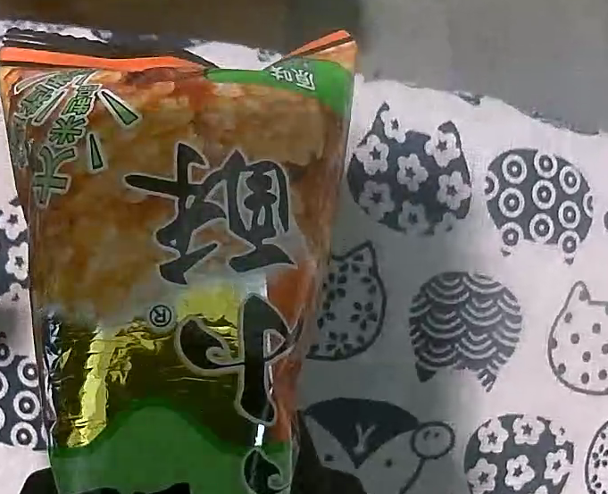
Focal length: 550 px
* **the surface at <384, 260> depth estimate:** 161mm
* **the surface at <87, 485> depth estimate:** 72mm
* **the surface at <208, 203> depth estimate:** 84mm
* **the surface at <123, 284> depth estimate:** 79mm
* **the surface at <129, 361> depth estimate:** 77mm
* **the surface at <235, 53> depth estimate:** 162mm
